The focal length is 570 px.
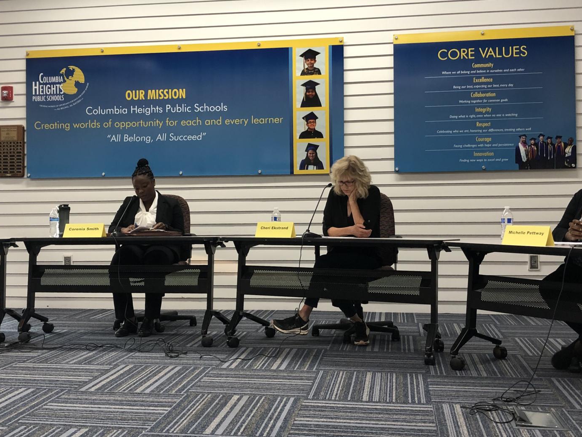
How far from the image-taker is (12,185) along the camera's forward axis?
500 centimetres

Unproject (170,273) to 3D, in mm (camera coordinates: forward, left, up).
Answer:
(3420, 725, -331)

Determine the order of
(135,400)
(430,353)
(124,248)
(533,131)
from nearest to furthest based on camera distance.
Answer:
(135,400)
(430,353)
(124,248)
(533,131)

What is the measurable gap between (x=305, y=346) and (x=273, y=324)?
0.26 meters

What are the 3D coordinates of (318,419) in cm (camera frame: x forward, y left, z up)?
(205, -10, -72)

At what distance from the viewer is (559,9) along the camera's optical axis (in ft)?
15.1

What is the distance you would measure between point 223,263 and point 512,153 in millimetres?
2513

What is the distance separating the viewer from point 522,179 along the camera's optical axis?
4596 mm

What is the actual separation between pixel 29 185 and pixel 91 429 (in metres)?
3.60

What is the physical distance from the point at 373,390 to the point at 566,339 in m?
1.74

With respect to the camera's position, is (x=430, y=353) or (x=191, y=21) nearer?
(x=430, y=353)

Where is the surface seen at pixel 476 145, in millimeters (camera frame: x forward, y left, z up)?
(4598, -1484, 587)

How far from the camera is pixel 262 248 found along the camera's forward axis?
15.8 feet

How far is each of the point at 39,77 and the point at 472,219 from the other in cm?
390

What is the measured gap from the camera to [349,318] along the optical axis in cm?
360

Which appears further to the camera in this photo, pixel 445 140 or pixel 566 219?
pixel 445 140

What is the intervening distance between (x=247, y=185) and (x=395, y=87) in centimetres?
146

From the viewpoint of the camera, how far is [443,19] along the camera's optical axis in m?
4.67

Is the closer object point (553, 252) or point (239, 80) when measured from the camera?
point (553, 252)

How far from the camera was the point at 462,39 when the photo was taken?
4623 mm

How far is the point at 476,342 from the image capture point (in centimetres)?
342

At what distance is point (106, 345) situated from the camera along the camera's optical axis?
3.35 m

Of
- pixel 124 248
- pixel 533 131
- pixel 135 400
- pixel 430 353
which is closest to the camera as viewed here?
pixel 135 400
